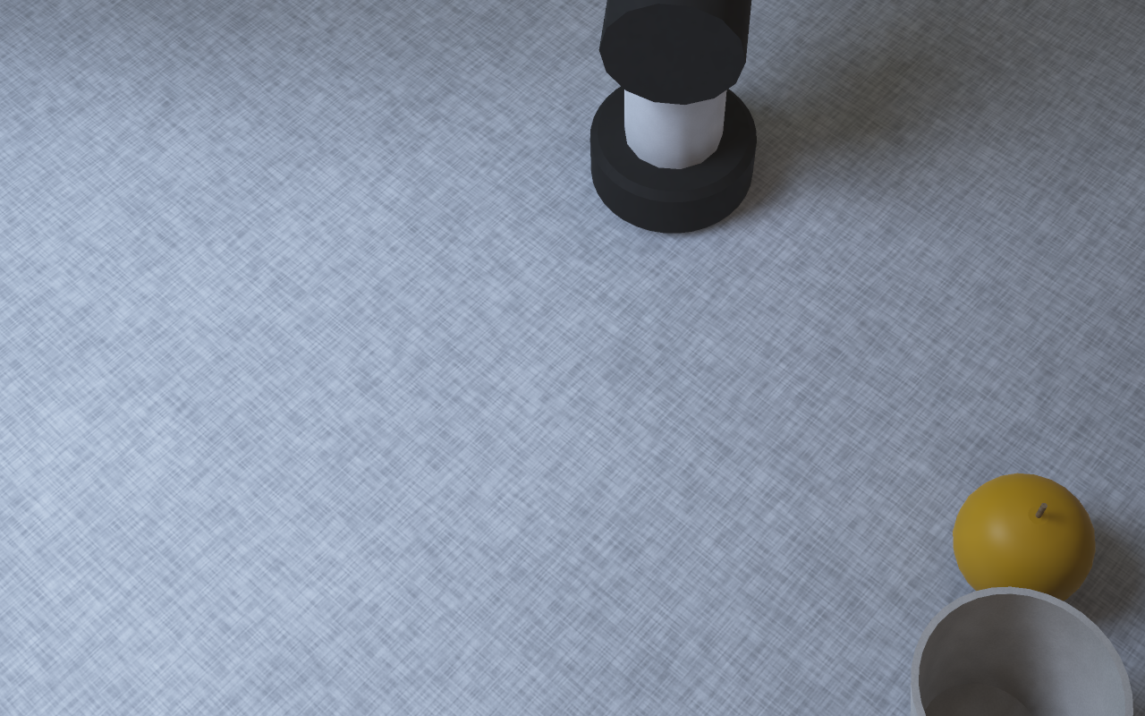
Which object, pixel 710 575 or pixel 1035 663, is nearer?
pixel 1035 663

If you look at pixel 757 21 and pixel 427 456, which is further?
pixel 757 21

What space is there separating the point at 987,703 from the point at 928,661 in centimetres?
6.0

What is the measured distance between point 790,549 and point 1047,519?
0.12 meters

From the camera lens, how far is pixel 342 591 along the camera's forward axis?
26.59 inches

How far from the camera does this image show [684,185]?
0.74 m

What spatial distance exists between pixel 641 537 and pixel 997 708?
0.17 metres

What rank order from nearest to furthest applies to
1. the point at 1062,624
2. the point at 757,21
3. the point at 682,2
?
the point at 1062,624 → the point at 682,2 → the point at 757,21

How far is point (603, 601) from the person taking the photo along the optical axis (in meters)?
0.67

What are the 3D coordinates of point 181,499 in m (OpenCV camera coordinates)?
(-0.187, 0.068, 0.701)

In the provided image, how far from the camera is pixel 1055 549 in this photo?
2.032 feet

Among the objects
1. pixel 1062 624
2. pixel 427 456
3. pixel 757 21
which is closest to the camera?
pixel 1062 624

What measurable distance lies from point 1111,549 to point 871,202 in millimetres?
219

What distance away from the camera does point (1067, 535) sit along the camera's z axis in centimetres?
62.2

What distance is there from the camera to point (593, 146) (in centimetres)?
76.3

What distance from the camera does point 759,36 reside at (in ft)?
2.76

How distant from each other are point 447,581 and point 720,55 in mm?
270

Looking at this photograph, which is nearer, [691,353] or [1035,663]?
[1035,663]

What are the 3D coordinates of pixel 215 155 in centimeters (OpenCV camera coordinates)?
(-19.7, -11.2, 80.8)

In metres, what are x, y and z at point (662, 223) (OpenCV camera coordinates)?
(0.047, -0.070, 0.760)

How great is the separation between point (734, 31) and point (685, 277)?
15.3 centimetres

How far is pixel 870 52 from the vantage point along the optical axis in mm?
832

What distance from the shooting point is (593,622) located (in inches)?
26.14
